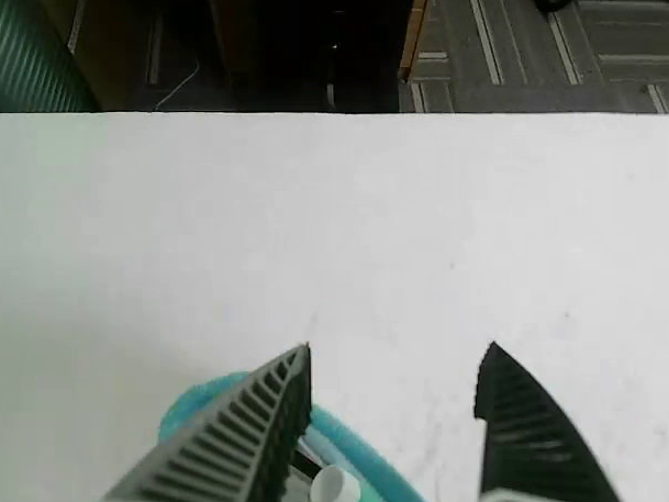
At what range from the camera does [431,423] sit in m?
0.34

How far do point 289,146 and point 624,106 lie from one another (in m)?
1.34

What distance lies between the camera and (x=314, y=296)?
378 mm

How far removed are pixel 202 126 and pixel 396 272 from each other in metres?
0.22

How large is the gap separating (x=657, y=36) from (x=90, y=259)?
1.83 m

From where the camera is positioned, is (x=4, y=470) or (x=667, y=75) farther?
(x=667, y=75)

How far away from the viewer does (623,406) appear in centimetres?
35.0

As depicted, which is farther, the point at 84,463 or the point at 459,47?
the point at 459,47

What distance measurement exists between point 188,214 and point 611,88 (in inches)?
57.71

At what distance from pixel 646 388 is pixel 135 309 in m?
0.38

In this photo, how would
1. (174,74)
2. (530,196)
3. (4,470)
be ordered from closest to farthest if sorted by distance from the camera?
(4,470) → (530,196) → (174,74)

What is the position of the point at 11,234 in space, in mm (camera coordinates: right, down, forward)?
(-252, -13, 390)

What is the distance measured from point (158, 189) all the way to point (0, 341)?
15.9 cm

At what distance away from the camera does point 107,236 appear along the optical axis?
39.2 centimetres

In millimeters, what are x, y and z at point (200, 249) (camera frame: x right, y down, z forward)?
(-105, -1, 391)

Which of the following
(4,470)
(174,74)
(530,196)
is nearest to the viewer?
(4,470)

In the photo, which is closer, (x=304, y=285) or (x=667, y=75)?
(x=304, y=285)

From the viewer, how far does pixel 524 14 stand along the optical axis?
161.3 cm

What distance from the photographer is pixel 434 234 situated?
0.41 meters

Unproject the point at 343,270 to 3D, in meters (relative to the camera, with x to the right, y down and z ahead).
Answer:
(0.007, 0.016, 0.389)

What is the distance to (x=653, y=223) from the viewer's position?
42.0cm

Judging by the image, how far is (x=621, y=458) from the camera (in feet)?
1.10

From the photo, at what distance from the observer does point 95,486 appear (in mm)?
310
